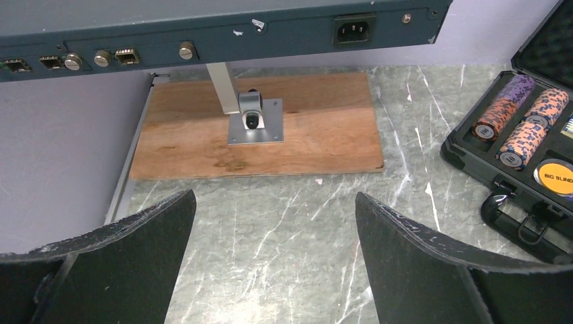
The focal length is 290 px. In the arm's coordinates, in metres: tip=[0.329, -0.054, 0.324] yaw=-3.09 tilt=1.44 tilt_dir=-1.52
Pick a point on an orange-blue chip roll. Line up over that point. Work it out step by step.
Orange-blue chip roll: at (516, 152)
Spot straight below the gripper: (290, 291)
Gap right in the image ~ 0.331 m
Gap up in the image ~ 0.174 m
Image right, in the arm's axes = (cos(yaw), sin(yaw)) = (cos(-3.09), sin(-3.09)) = (-0.999, -0.052)
Image up, in the arm's axes = (-sin(yaw), cos(yaw)) = (0.052, -0.999)
Move = gap right * image right + gap up * image up = 0.331 * (-0.999, -0.052) + 0.174 * (0.052, -0.999) = (-0.322, -0.191) m
New position = tip + move = (0.329, -0.054) + (-0.322, -0.191) = (0.007, -0.245) m
Length of the move = sqrt((-0.322)**2 + (-0.191)**2) = 0.374 m
Lined up to begin with (within 0.02 m)? 0.374 >= 0.02, so no
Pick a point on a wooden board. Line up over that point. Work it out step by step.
Wooden board: at (331, 144)
Spot straight below the gripper: (290, 291)
Gap right in the image ~ 0.073 m
Gap up in the image ~ 0.235 m
Image right, in the arm's axes = (cos(yaw), sin(yaw)) = (cos(-3.09), sin(-3.09)) = (-0.999, -0.052)
Image up, in the arm's axes = (-sin(yaw), cos(yaw)) = (0.052, -0.999)
Move = gap right * image right + gap up * image up = 0.073 * (-0.999, -0.052) + 0.235 * (0.052, -0.999) = (-0.061, -0.239) m
New position = tip + move = (0.329, -0.054) + (-0.061, -0.239) = (0.268, -0.293) m
Length of the move = sqrt((-0.061)**2 + (-0.239)**2) = 0.247 m
Lined up to begin with (within 0.02 m)? 0.247 >= 0.02, so no
